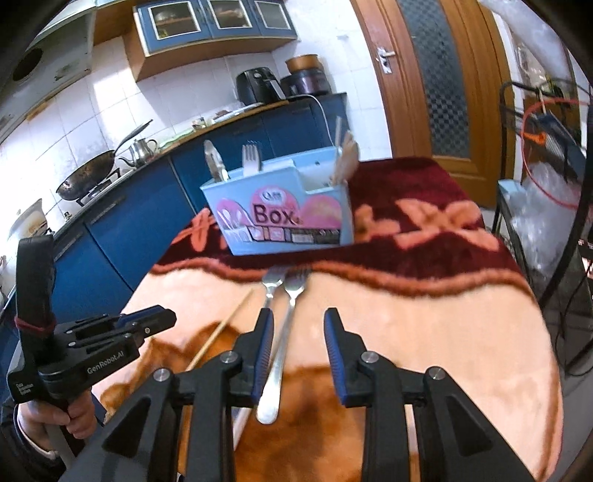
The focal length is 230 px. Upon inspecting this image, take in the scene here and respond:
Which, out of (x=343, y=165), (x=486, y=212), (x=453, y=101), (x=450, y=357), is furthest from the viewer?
(x=486, y=212)

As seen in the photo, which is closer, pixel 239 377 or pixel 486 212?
pixel 239 377

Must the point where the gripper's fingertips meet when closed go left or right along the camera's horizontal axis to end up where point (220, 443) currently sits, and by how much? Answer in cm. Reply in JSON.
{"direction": "left", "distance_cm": 2.1}

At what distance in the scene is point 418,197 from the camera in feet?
1.040

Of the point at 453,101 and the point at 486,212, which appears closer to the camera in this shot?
the point at 453,101

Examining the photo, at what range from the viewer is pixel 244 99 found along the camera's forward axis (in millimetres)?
1085

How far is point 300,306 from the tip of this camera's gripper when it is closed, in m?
0.095

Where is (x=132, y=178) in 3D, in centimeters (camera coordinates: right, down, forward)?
(-55.5, -26.5, 58.2)

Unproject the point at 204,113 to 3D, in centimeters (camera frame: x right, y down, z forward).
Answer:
(-57.2, -89.3, 111.6)

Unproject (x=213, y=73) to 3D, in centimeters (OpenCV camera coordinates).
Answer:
(-54.5, -119.4, 104.0)

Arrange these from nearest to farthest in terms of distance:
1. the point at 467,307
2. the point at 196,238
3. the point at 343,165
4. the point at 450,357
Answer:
the point at 450,357
the point at 467,307
the point at 343,165
the point at 196,238

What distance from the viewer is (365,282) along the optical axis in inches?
8.78

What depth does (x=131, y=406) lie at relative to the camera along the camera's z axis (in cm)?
4.8

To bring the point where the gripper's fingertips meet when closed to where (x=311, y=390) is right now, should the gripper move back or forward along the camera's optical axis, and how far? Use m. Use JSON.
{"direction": "forward", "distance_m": 0.024}

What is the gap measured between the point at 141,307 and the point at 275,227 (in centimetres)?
25.7

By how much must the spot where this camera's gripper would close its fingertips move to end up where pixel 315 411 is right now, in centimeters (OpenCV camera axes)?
(1.3, 7.6, 0.9)

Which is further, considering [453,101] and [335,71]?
[335,71]

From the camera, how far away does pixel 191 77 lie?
95.5cm

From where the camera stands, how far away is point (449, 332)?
0.495 ft

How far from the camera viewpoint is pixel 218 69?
105.3cm

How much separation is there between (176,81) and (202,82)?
0.176m

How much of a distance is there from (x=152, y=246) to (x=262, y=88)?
101.9 cm

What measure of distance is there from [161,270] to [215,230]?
0.437 ft

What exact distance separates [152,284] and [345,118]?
1549mm

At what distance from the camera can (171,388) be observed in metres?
0.062

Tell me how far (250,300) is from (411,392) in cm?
20.8

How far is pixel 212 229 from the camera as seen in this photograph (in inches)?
16.86
